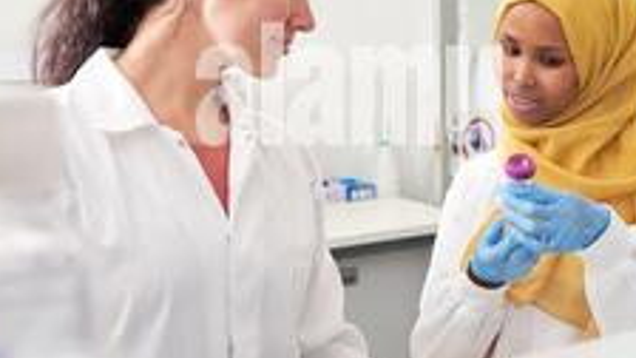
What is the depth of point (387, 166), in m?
3.062
